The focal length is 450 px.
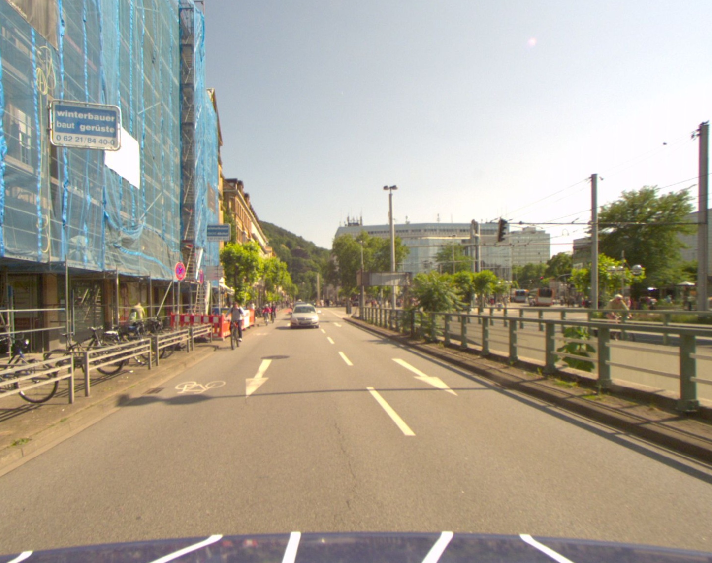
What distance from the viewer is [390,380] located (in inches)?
397

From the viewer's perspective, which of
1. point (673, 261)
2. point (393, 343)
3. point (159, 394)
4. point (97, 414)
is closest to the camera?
point (97, 414)

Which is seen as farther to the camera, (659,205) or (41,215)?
(659,205)

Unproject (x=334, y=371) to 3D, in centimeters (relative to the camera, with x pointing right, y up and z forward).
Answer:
(-62, -229, 1121)

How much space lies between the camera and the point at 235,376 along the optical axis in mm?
10356

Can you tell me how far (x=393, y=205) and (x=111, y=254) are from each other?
111ft

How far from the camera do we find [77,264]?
11.4 meters

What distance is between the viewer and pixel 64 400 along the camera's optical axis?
7.15 metres

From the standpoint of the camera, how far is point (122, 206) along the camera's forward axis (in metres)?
14.7

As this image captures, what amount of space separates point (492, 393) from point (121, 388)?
24.2 feet

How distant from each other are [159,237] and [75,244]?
6745mm

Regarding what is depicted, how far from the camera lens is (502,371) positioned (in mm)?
10851

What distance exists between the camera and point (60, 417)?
602cm

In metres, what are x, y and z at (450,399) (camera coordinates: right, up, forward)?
(1.67, -2.18, 8.42)

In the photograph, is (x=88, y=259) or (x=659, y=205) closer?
(x=88, y=259)

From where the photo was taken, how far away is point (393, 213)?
1774 inches

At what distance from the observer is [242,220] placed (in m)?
61.1

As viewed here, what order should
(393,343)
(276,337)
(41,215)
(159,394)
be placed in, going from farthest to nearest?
(276,337) > (393,343) > (41,215) > (159,394)

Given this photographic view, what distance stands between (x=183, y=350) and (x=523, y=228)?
17465 mm

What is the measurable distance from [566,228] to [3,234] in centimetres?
2335

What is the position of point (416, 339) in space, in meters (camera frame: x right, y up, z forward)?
(2.30, -2.41, 18.64)

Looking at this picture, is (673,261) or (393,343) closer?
(393,343)

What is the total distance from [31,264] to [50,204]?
1.74 meters
